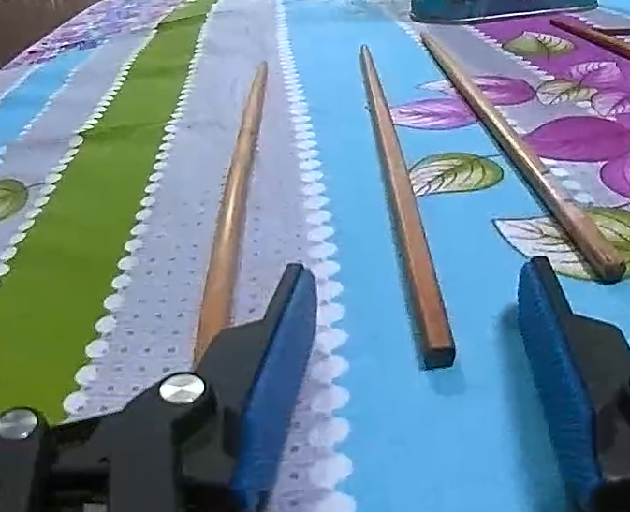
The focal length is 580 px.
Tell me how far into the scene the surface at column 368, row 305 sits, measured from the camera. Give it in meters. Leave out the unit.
0.136
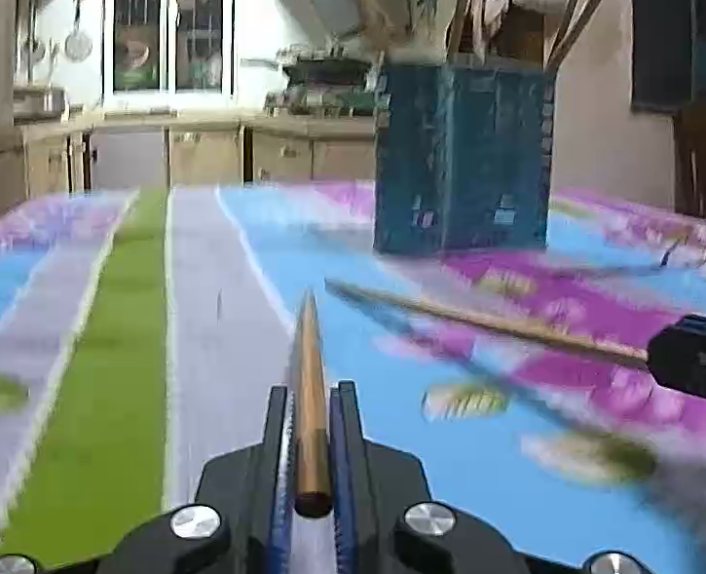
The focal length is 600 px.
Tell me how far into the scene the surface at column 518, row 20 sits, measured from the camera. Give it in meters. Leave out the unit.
1.482
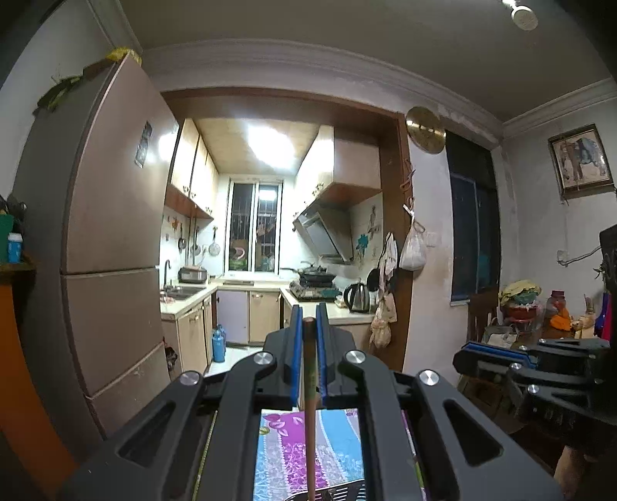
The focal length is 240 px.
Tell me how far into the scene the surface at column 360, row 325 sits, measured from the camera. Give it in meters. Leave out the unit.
1.483
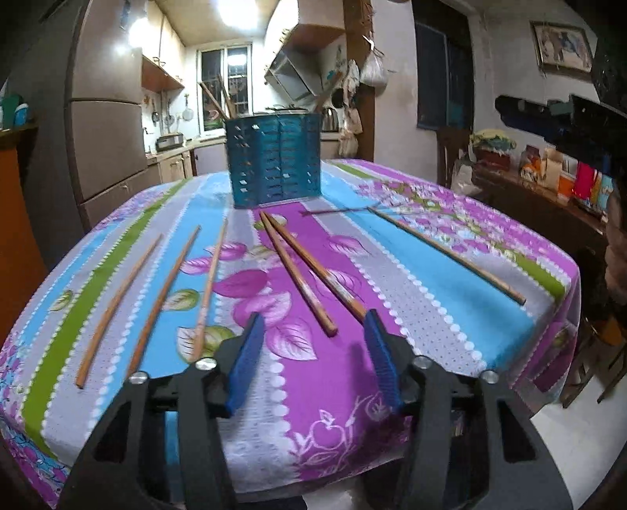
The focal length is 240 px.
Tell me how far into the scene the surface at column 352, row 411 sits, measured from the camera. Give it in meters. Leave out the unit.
0.096
